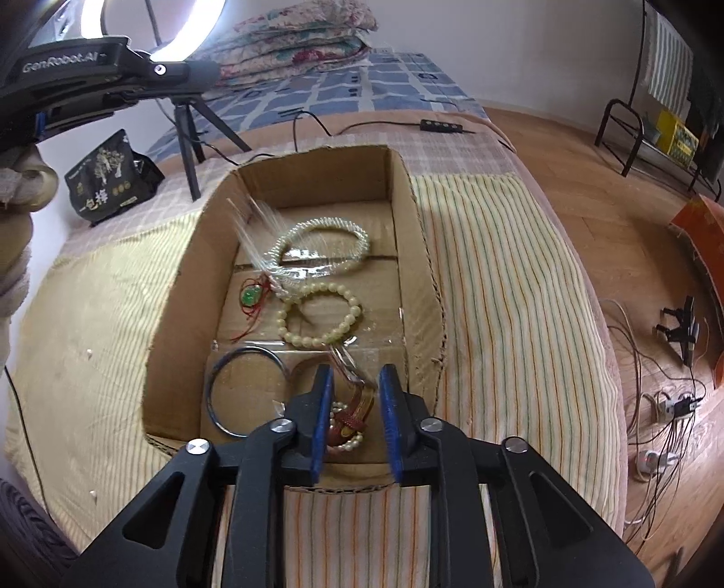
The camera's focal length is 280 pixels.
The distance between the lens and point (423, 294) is 6.4 in.
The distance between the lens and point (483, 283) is 8.4 in.
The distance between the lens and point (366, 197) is 10.6 in.
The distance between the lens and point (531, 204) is 9.9 in.
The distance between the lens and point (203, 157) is 16.4 in.
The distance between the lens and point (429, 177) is 11.5 in.
